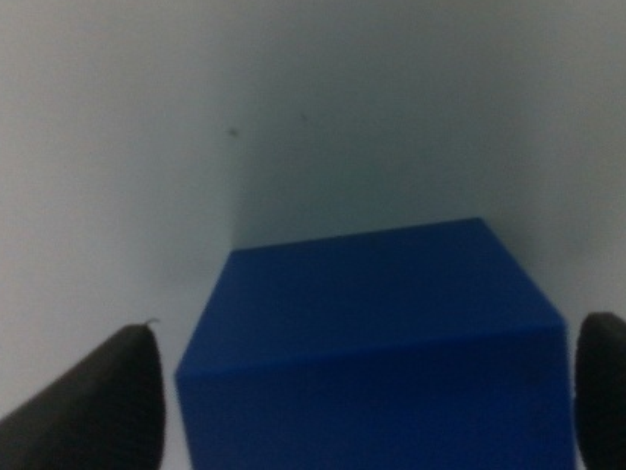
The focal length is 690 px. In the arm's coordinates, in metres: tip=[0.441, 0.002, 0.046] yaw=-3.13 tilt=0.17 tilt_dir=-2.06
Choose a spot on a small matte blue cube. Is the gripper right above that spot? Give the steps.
Small matte blue cube: pixel (377, 355)
Spot straight below the gripper: (367, 375)
Gap right in the image ≈ 0.000 m
Gap up in the image ≈ 0.011 m
Image right, in the arm's axes = (cos(yaw), sin(yaw)) = (cos(-3.13), sin(-3.13)) = (-1.000, -0.012)
Image up, in the arm's axes = (-sin(yaw), cos(yaw)) = (0.012, -1.000)
Move = gap right · image right + gap up · image up = 0.000 · (-1.000, -0.012) + 0.011 · (0.012, -1.000) = (0.000, -0.011) m
Target = tip + move = (0.441, 0.002) + (0.000, -0.011) = (0.441, -0.009) m
Length of the move = √(0.000² + (-0.011)²) = 0.011 m
Lined up (within 0.02 m)? 0.011 < 0.02, so yes
